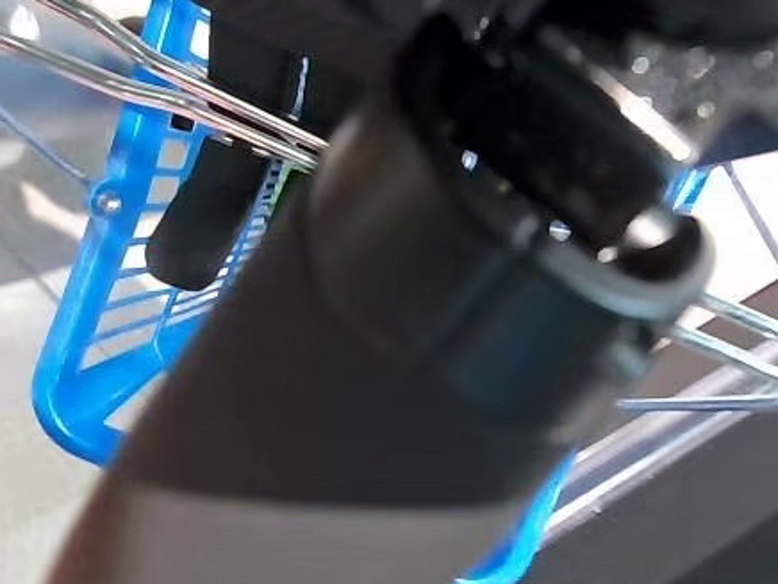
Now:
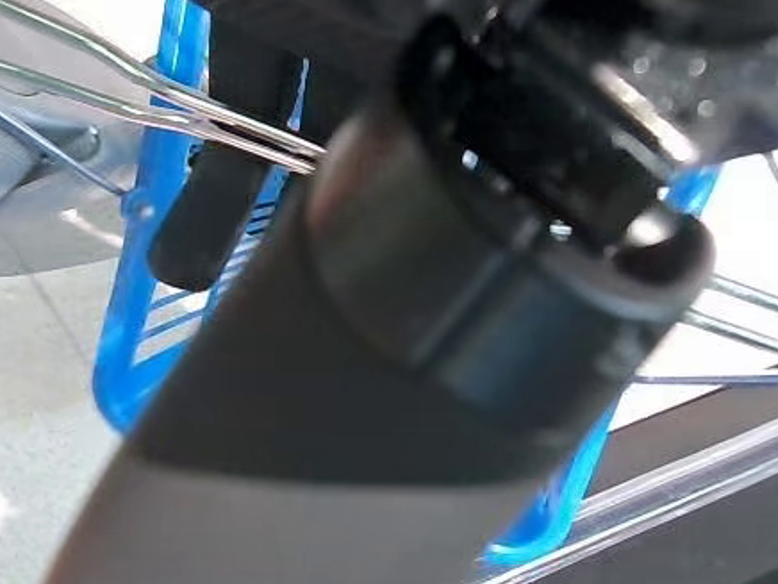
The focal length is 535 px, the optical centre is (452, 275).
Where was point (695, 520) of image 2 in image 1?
[768, 409]
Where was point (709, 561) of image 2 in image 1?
out of view
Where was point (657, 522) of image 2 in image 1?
[728, 417]
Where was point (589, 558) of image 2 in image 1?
[662, 465]
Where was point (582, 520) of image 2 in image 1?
[647, 429]
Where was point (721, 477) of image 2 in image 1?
out of view
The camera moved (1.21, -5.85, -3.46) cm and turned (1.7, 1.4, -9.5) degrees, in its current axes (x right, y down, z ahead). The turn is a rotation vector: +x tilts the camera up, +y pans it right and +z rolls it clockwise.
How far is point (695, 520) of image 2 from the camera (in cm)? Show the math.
In image 1: (768, 409)
Lens distortion: small
Corrected for the turn = (768, 409) rotated by (-1.7, -1.4, 9.5) degrees = (726, 473)
Disparity in y = 473 - 520 = -47 px
Pixels from centre = 473 - 275 = 198 px
Depth = (focal length * move down - pixels from centre * move ahead) / disparity = (535 * (-5.85) - 198 * (-3.46)) / (-47) = (-3129.75 - (-685.08)) / (-47) = -2444.67 / (-47) = 52.0 cm
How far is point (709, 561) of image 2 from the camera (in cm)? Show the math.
In image 1: out of view, so can't triangulate
Estimated depth ~ 54.1 cm
